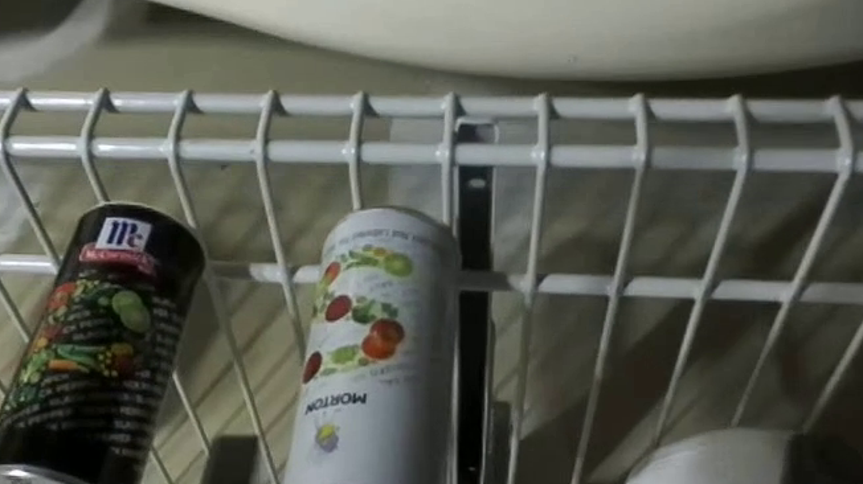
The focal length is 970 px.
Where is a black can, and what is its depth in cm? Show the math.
Location: (91, 372)
Endpoints: (25, 352), (164, 398)
Size in the image = √((164 - 25)² + (398 - 352)²) = 146 px
True size ≈ 3.8 cm
Depth = focal length × true size / size in the image = 970 × 3.8 / 146 = 25.2 cm
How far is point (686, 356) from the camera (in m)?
0.317
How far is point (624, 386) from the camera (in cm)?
34.6
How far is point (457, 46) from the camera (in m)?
0.411
